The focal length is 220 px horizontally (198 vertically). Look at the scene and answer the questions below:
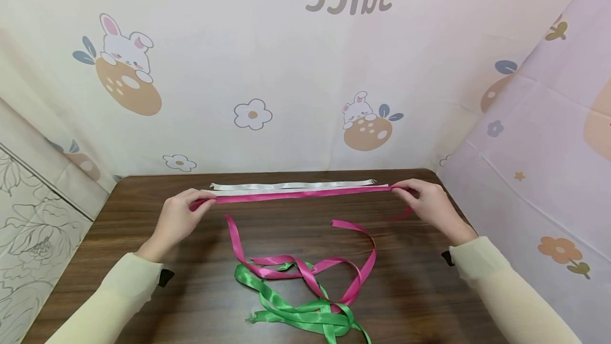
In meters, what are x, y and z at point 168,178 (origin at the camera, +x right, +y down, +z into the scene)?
(-0.387, 0.020, 0.669)

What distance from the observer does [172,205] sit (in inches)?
16.16

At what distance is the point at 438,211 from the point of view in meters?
0.405

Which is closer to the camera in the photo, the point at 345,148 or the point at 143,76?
the point at 143,76

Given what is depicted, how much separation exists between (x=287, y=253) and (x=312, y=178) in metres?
0.274

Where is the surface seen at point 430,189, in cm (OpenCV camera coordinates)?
(25.1, 3.6, 42.0)

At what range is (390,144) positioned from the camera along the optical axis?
25.61 inches

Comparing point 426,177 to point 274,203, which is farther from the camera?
point 426,177

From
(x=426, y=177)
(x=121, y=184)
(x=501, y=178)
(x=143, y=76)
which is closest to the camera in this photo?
(x=143, y=76)

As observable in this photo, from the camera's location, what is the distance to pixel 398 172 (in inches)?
30.25

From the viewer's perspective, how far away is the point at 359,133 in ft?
2.031

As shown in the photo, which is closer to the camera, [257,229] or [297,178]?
[257,229]

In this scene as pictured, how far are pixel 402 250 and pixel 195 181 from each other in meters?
0.601

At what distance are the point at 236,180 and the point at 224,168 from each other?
53 mm

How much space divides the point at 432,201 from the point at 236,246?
43.6cm

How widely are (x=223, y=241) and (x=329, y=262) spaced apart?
0.873ft

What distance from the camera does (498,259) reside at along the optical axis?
0.350 meters

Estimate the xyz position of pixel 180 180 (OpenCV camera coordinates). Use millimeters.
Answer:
(-349, 26, 662)

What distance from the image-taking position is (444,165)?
0.691 m

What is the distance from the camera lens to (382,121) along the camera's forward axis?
0.585 m

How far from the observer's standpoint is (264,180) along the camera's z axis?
0.690 meters

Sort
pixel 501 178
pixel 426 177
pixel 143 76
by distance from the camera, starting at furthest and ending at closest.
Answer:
pixel 426 177, pixel 501 178, pixel 143 76

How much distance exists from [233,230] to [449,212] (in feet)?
1.549
